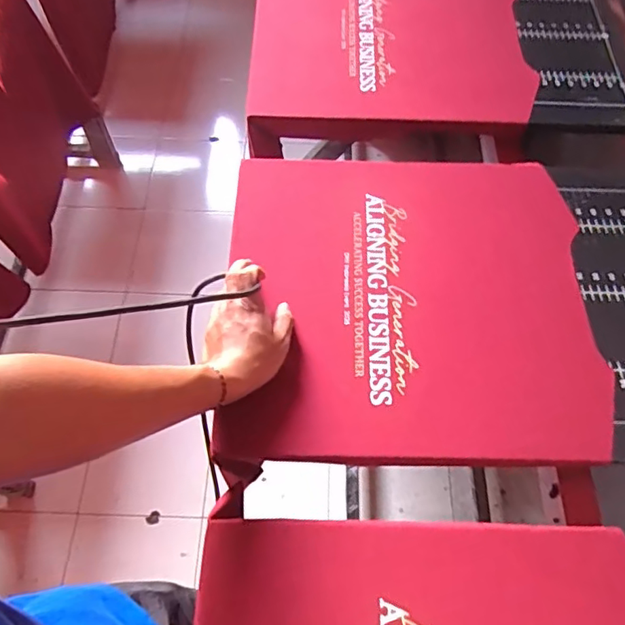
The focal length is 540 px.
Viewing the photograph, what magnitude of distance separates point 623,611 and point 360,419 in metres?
0.295

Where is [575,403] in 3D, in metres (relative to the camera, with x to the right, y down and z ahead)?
(0.291, 0.100, 0.600)

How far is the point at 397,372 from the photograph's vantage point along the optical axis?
23.85 inches

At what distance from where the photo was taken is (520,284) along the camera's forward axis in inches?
26.12

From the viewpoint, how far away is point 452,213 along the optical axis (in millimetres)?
705

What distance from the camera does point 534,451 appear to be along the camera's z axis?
1.876ft

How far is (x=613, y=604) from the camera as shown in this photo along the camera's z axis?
50.9 cm

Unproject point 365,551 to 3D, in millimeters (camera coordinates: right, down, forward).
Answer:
(51, 229, 525)

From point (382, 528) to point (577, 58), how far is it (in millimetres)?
812

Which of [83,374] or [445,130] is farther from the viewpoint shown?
[445,130]

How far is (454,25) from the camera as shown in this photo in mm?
902

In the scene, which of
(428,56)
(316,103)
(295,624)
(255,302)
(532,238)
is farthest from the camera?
(428,56)

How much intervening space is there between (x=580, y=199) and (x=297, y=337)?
43.2cm

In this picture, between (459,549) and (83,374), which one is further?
(459,549)

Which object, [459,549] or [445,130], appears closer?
[459,549]

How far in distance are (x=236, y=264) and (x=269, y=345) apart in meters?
0.110

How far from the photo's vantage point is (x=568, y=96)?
32.30 inches

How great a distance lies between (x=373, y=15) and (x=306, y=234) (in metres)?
0.466

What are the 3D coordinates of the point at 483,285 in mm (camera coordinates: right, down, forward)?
(211, -33, 663)

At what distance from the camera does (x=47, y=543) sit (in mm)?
1355

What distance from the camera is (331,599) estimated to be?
512mm

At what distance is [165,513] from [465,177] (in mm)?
1123

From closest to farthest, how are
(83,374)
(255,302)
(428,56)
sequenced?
(83,374)
(255,302)
(428,56)
